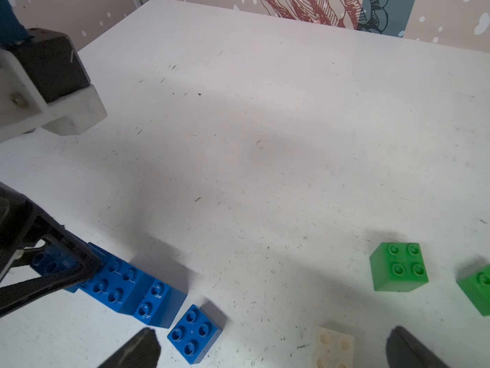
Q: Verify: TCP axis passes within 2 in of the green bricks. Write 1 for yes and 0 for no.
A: 0
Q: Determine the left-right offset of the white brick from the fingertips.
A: 1.9 in to the right
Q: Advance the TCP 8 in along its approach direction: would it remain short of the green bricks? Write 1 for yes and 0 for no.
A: 0
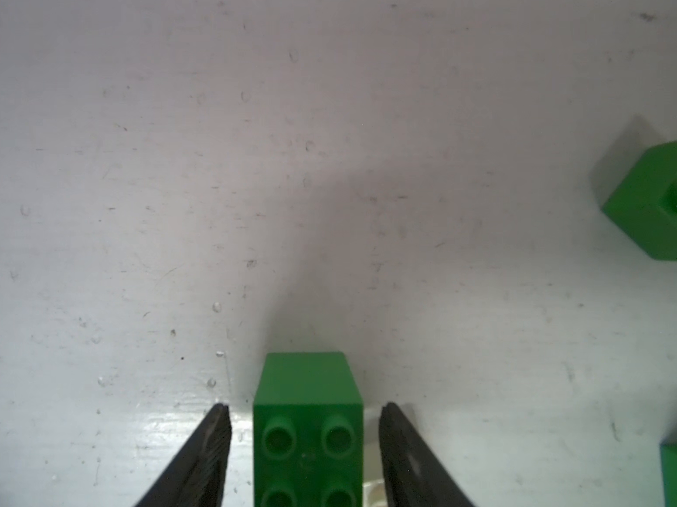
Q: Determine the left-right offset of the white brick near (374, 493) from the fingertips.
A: 0.9 in to the right
